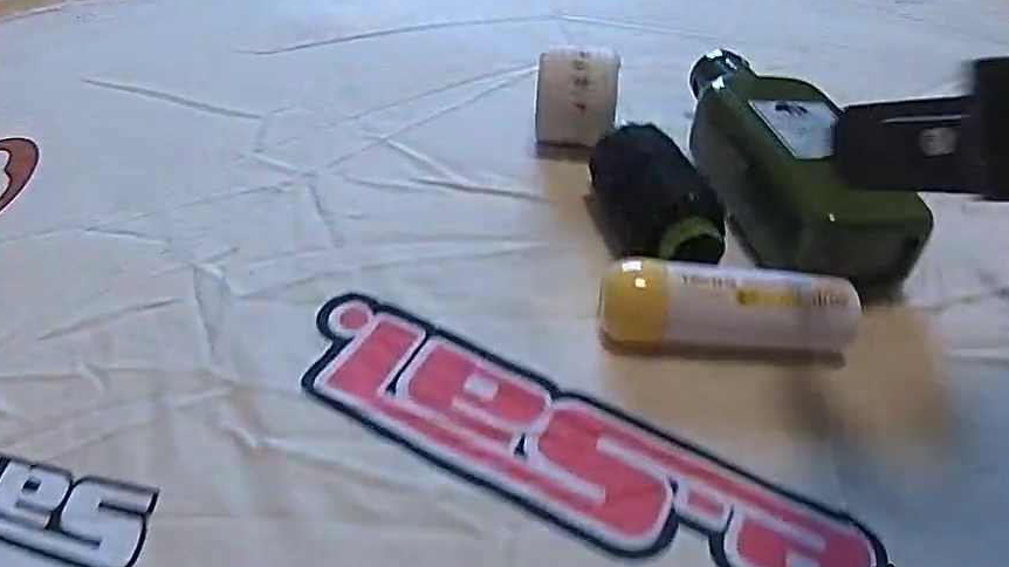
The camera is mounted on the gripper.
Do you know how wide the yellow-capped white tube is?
2.2 centimetres.
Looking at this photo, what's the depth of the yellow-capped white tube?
17.1 centimetres.
